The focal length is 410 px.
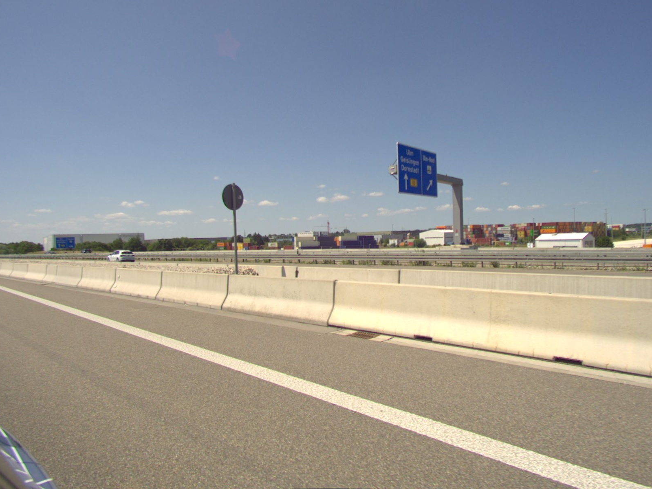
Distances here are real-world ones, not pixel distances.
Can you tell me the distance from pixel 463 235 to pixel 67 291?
34130 mm

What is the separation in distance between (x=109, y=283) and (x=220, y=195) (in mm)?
6524

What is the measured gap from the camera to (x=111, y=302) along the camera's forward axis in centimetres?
1203

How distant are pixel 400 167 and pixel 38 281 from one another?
972 inches

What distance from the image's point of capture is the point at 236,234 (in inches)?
468

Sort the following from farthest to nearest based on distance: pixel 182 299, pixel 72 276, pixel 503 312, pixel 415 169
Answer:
pixel 415 169
pixel 72 276
pixel 182 299
pixel 503 312

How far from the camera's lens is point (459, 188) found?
131ft

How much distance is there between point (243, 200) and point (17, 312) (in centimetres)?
631

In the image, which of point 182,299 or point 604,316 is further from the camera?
point 182,299

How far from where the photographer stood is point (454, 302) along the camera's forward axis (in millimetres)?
6080

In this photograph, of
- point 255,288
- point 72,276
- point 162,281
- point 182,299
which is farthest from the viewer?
point 72,276

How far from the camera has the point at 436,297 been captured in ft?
20.6

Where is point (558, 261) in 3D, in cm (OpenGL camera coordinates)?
(1235, -88, -2137)

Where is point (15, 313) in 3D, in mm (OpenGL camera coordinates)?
(-7621, -1642, -10142)

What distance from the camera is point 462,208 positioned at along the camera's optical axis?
1590 inches

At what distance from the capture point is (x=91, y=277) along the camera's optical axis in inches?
645

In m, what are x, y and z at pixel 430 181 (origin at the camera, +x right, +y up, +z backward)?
(9.23, 5.43, -35.62)

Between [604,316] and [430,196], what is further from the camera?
[430,196]

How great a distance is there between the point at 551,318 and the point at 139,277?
40.0 feet

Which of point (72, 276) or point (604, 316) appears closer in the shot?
point (604, 316)

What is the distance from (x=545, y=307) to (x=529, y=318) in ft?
0.78

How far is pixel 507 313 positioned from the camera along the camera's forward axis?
5.56 meters

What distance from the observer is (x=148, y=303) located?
11.8m
